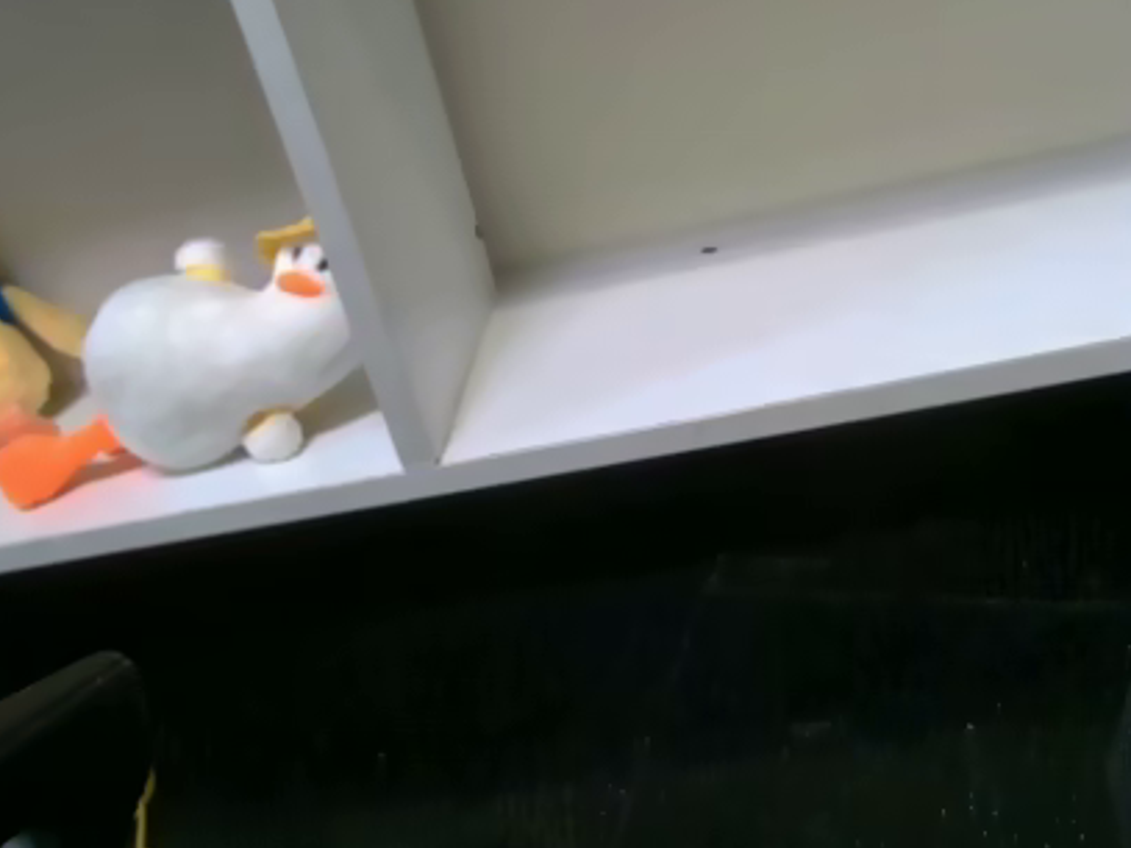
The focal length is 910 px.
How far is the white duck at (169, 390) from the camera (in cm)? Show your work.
Actual span ≈ 7.4 cm
Endpoints: (148, 278), (184, 467)
Apparent span = √((184 − 148)² + (467 − 278)²) = 192 px
Depth = focal length × actual span ÷ apparent span = 910 × 7.4 ÷ 192 = 35.1 cm
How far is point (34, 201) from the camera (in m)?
0.448
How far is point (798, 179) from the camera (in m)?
0.482
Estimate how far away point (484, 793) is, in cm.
30.6
